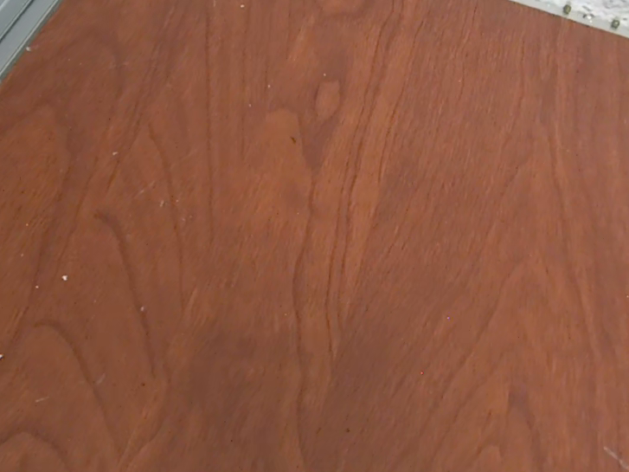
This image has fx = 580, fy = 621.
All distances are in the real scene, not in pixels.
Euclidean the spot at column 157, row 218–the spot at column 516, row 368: 6.6 inches
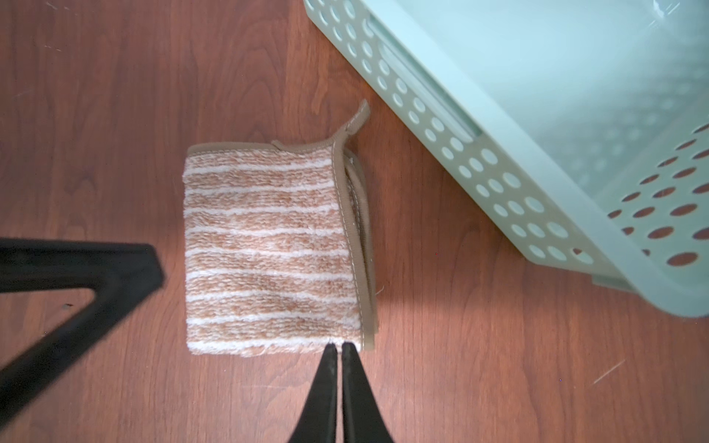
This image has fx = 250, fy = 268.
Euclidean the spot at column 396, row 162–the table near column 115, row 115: 9.0 inches
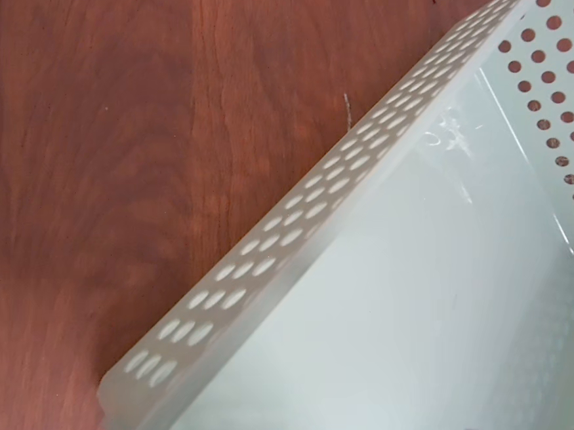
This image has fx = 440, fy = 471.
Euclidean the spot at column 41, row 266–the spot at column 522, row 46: 12.3 inches
